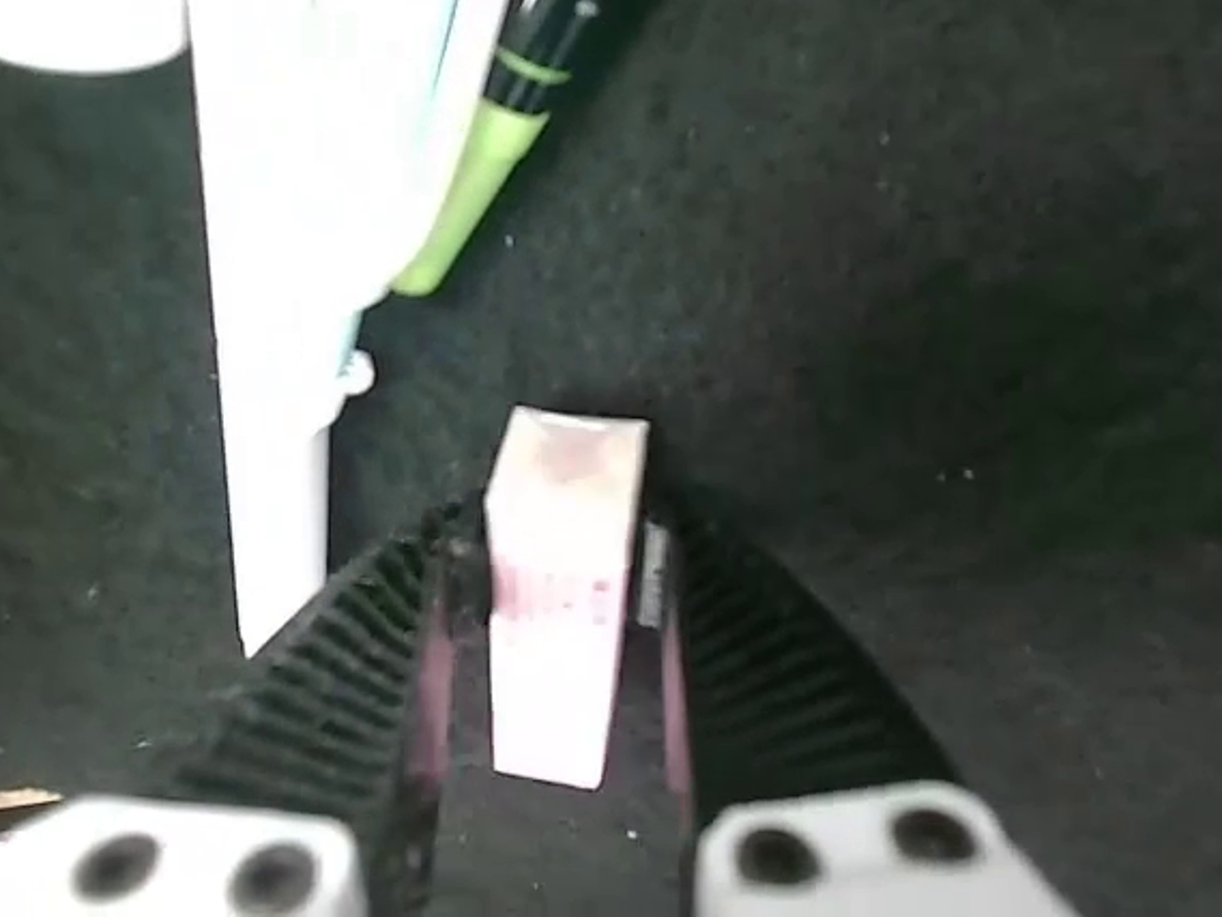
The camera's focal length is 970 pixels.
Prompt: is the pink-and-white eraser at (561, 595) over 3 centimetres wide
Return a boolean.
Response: False

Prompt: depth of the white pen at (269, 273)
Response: 106 millimetres

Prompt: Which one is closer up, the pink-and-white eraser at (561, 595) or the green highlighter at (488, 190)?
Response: The green highlighter

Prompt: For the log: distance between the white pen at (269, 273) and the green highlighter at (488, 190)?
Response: 27 millimetres

